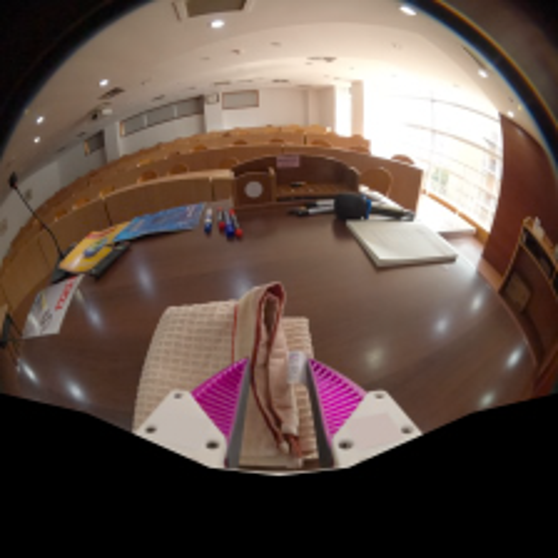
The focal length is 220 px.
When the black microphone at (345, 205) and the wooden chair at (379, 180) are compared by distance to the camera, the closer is the black microphone.
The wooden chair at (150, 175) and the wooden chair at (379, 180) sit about 3.122 metres from each other.
